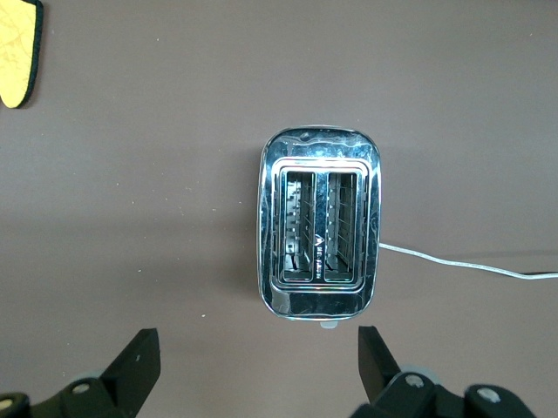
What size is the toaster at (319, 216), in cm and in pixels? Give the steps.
Physical span ≈ 24.5 cm
Edge pixels: (319, 126), (319, 320)
Span in pixels = 320 - 126 = 194 px
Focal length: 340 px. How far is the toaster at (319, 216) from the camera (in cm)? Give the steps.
Distance = focal length * physical span / span in pixels = 340 * 24.5 / 194 = 42.9 cm
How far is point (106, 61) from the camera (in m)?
0.576
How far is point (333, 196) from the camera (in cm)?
49.4
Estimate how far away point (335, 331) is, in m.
0.623
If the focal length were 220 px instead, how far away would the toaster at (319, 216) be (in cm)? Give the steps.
Distance = focal length * physical span / span in pixels = 220 * 24.5 / 194 = 27.8 cm
